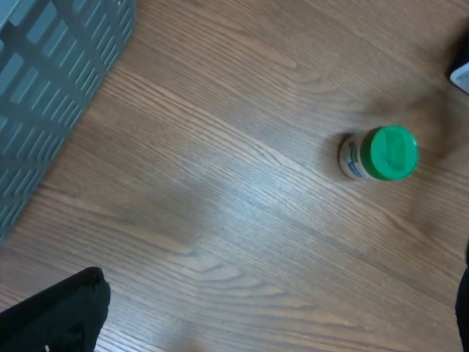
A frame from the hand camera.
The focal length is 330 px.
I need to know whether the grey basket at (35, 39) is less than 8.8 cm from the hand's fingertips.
Nope.
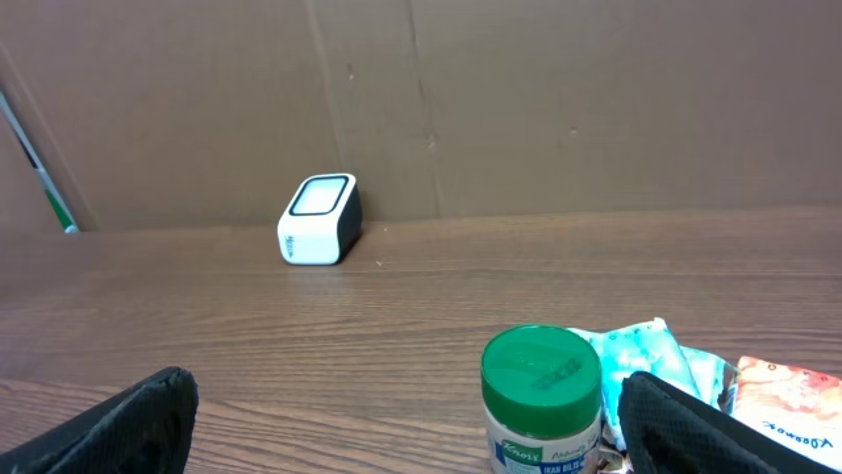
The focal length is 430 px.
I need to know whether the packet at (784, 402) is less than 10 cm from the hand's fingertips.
Nope.
